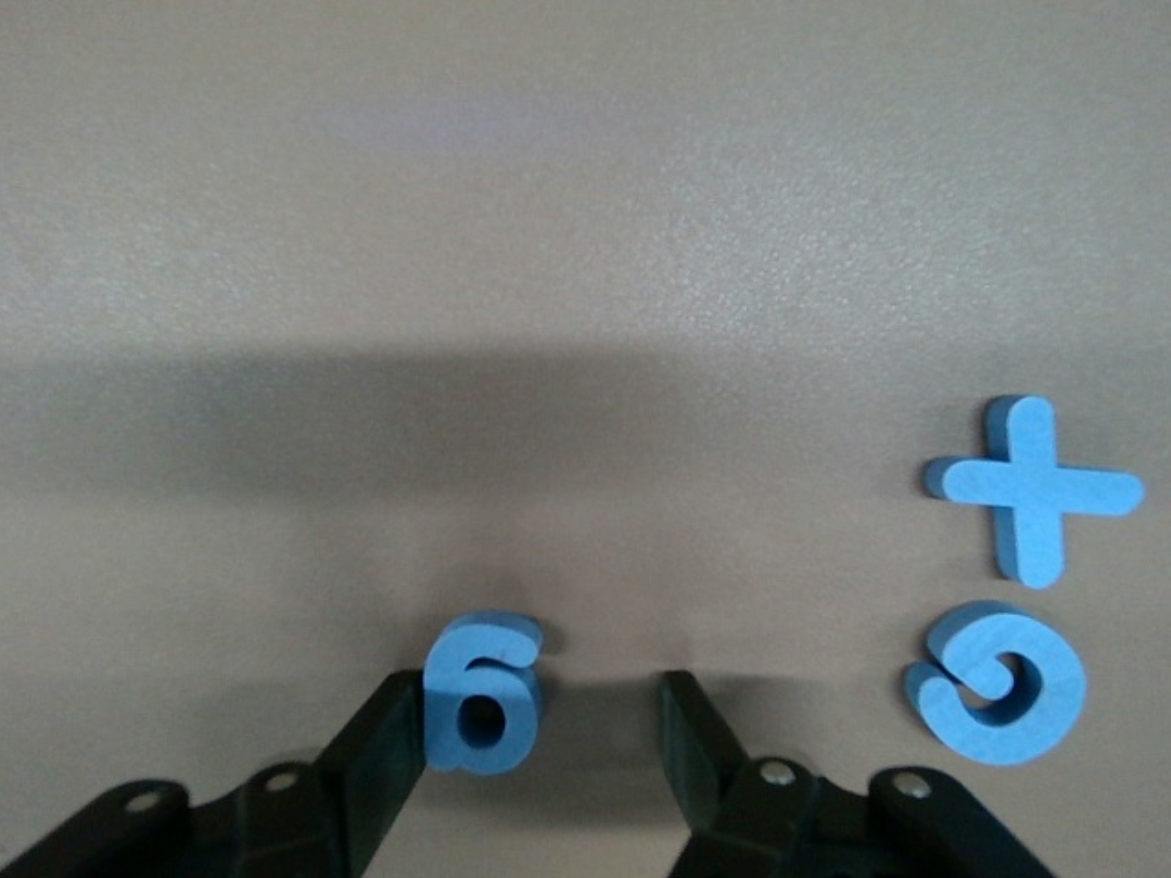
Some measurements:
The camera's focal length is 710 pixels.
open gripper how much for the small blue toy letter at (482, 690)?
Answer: approx. 2.2 cm
